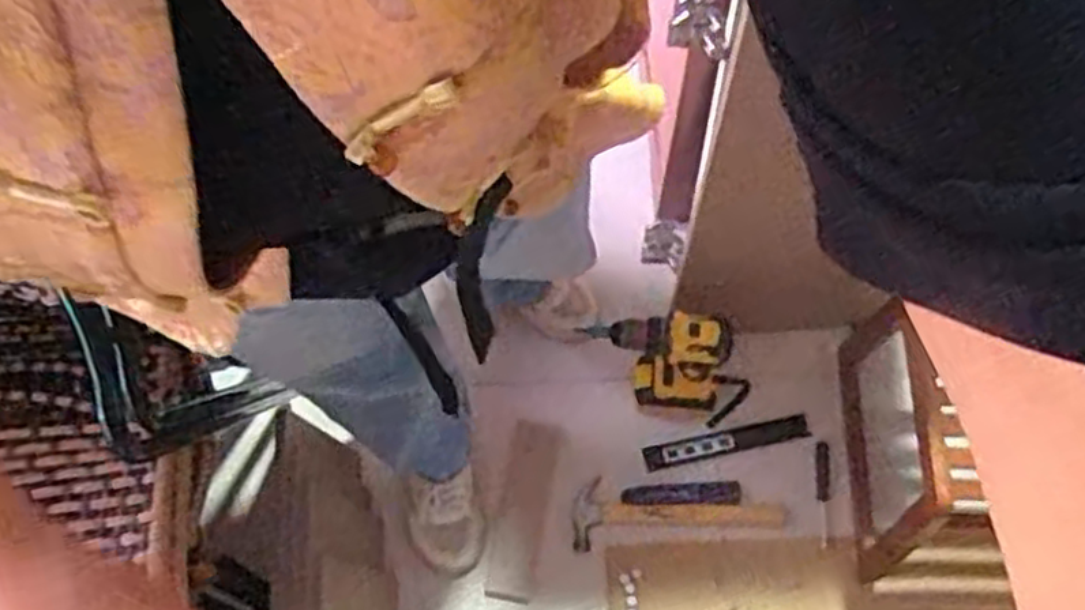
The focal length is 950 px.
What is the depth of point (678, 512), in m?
1.27
